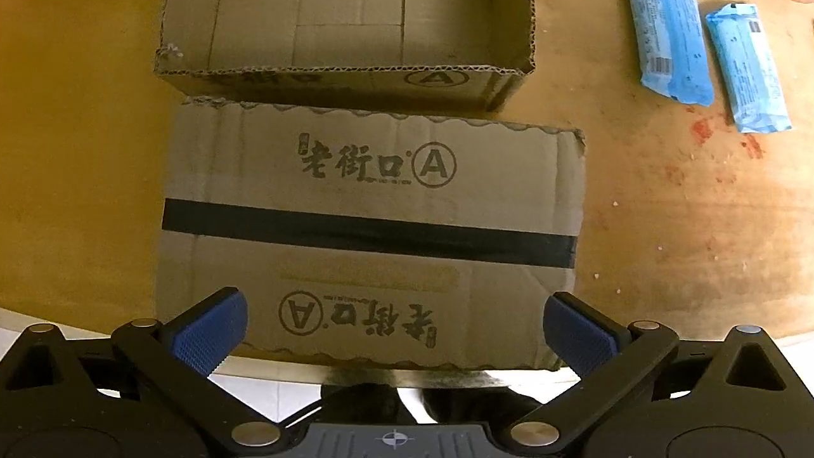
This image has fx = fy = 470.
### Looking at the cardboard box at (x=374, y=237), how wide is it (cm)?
12.7 cm

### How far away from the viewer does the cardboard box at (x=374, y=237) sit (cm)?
23.6 cm

